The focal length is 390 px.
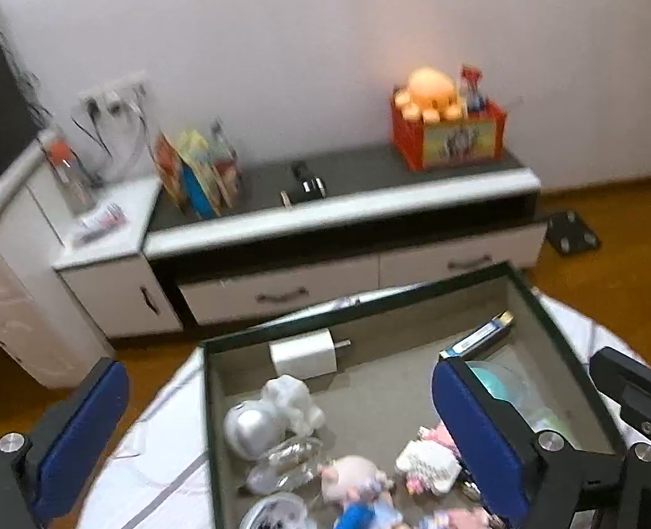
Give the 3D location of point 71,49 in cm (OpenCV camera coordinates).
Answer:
(-75.0, -65.7, 84.6)

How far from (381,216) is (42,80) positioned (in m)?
1.138

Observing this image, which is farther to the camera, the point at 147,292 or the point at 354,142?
the point at 354,142

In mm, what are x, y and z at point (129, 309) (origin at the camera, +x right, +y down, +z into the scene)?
(-607, 147, 1090)

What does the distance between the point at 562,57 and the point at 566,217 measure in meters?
0.685

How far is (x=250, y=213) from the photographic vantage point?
1039 mm

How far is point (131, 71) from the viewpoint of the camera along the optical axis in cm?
94.9

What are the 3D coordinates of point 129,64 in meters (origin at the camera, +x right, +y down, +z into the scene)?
(-0.573, -0.602, 0.932)

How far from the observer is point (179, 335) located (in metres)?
1.234

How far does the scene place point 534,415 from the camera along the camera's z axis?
0.794 feet

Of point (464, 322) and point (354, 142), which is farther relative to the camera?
point (354, 142)

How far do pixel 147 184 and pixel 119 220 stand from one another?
20.5cm

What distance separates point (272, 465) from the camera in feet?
0.816

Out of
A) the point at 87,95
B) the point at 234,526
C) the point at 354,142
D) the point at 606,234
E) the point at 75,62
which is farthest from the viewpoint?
the point at 606,234

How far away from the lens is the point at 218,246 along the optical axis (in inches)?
38.69

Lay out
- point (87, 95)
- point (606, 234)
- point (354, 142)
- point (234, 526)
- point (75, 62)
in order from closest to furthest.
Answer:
1. point (234, 526)
2. point (75, 62)
3. point (87, 95)
4. point (354, 142)
5. point (606, 234)

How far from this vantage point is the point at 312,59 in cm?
104.1

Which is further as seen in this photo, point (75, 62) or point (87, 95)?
point (87, 95)

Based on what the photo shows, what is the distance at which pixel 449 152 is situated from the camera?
1.091 meters

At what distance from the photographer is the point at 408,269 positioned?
44.98 inches

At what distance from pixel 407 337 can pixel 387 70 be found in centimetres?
102.8

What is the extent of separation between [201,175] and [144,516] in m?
0.890

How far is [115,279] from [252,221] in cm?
44.0
